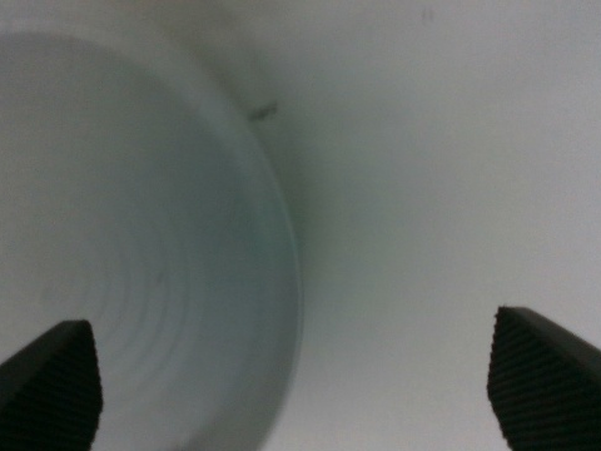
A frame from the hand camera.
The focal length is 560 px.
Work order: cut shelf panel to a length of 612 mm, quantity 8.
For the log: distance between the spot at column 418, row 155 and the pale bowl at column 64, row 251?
4.8 in

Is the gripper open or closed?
The gripper is open, with its two dark fingertips wide apart.

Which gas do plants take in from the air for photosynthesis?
Carbon dioxide

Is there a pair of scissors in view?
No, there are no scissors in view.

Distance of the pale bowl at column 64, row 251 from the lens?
7.5 in

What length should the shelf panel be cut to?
612 mm

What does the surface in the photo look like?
It is a plain, pale grey surface with a few small dark marks.

